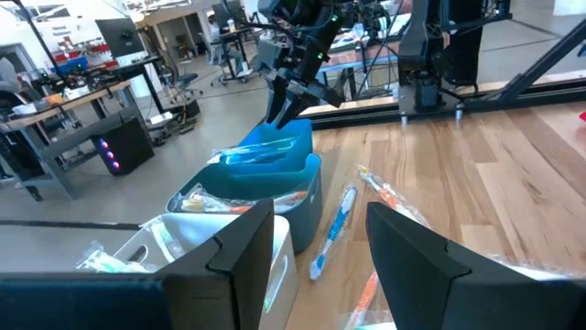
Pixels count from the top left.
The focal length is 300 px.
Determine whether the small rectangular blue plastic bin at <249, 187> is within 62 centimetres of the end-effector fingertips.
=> yes
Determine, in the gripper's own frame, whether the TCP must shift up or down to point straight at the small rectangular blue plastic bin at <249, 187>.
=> down
